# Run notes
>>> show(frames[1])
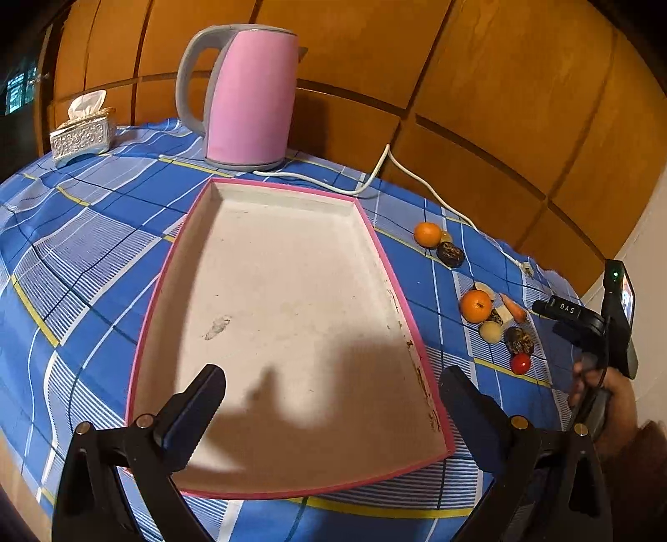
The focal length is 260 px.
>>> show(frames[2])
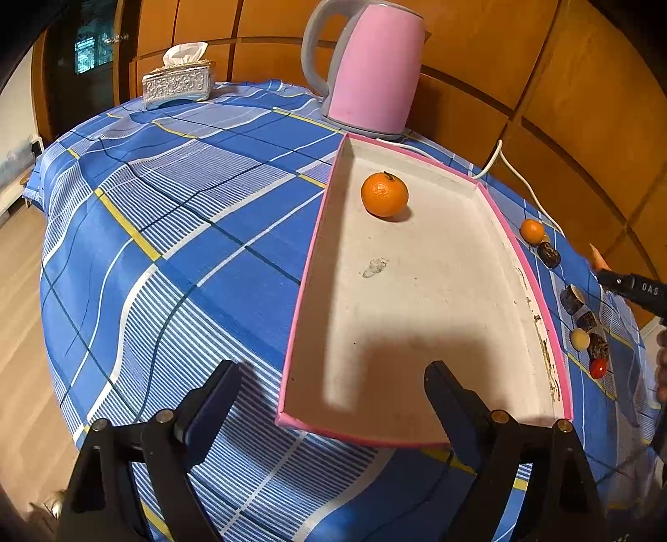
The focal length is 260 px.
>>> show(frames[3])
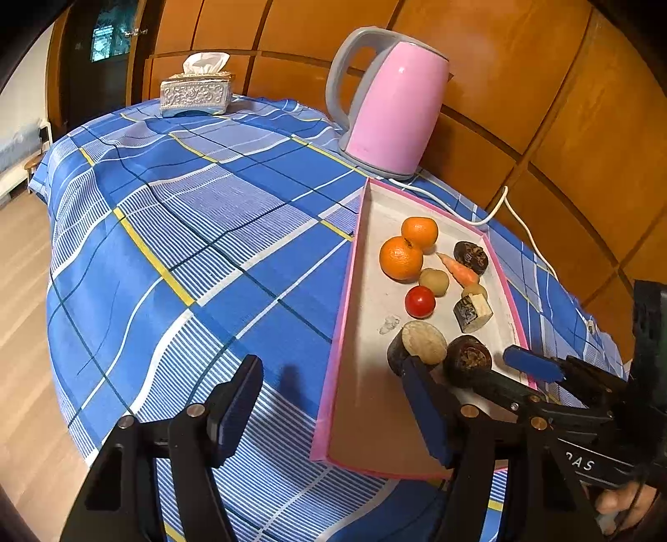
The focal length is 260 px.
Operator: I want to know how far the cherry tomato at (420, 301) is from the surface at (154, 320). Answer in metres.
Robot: 0.201
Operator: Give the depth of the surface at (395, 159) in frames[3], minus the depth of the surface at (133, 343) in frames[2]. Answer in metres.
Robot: 0.237
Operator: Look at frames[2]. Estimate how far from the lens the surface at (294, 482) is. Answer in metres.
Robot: 0.100
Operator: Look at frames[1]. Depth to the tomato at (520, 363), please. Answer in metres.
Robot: 0.230
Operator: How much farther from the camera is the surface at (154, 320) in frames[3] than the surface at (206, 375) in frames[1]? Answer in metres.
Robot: 0.059
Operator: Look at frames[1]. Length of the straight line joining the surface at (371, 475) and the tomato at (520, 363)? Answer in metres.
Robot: 0.221
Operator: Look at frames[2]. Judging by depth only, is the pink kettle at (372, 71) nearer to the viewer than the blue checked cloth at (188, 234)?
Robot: no
